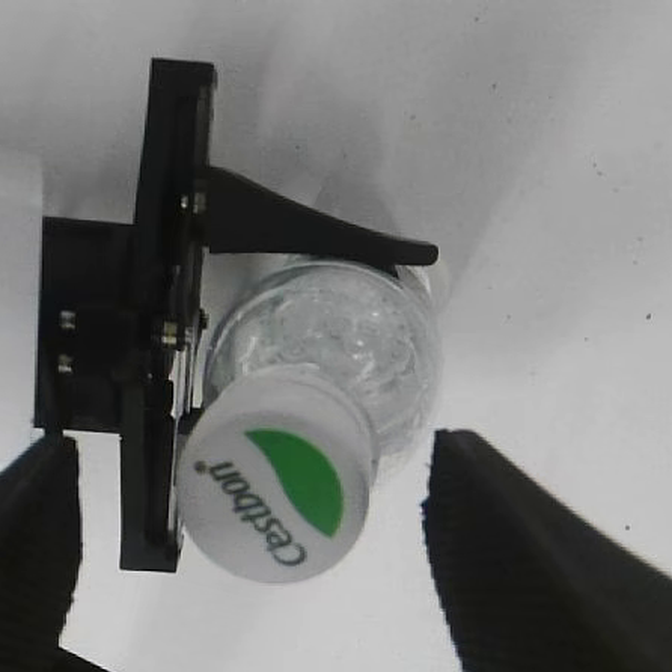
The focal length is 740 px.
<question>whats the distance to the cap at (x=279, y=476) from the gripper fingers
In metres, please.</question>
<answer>0.015</answer>
